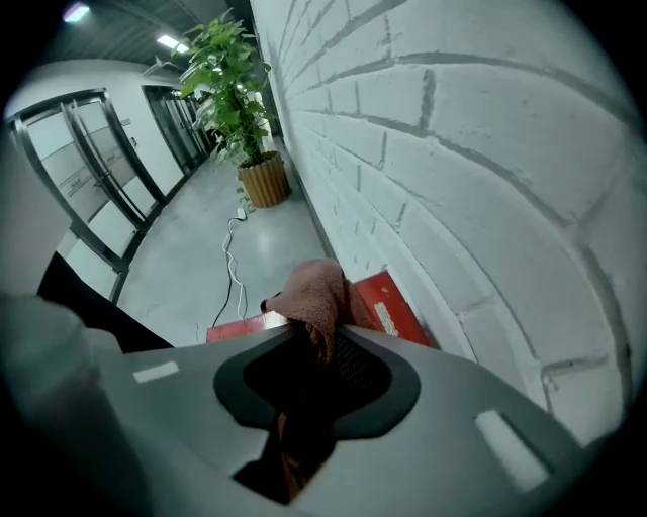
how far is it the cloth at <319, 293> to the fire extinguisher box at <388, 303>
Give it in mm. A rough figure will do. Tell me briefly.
About 51 millimetres.

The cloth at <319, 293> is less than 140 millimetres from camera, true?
yes

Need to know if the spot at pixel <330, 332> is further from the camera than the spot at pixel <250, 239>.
no

